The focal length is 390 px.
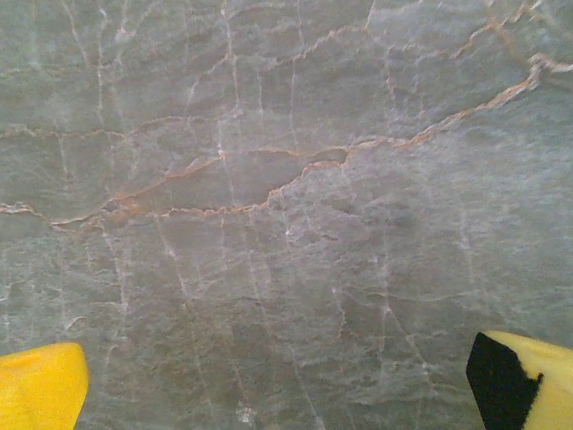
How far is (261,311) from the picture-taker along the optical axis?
0.370ft

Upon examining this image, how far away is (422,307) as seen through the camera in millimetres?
105

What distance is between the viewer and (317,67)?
115 millimetres

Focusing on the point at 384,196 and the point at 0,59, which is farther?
the point at 0,59

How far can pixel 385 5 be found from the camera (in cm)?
11.2

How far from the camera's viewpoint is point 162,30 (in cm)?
12.4

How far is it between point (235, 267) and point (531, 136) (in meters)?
0.087

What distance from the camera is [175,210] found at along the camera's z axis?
11.9 centimetres

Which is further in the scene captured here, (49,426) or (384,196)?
(384,196)

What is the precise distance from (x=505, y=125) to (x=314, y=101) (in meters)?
0.051

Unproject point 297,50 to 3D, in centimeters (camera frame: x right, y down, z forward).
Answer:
(0.3, -4.9, 11.6)

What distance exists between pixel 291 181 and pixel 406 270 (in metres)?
0.040

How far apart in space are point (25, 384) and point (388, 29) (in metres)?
0.122

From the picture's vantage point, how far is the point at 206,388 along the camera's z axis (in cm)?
11.4

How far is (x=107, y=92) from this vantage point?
0.415 ft

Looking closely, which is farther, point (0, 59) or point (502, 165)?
point (0, 59)

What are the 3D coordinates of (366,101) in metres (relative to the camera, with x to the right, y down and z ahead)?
(0.023, -0.032, 0.111)

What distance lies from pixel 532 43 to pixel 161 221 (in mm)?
115

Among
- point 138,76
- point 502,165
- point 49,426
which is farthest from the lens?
point 138,76

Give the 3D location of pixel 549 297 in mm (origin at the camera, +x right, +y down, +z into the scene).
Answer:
(66, 21, 100)

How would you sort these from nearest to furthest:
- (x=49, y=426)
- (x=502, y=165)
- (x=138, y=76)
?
(x=49, y=426) < (x=502, y=165) < (x=138, y=76)

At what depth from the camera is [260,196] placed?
4.52 inches
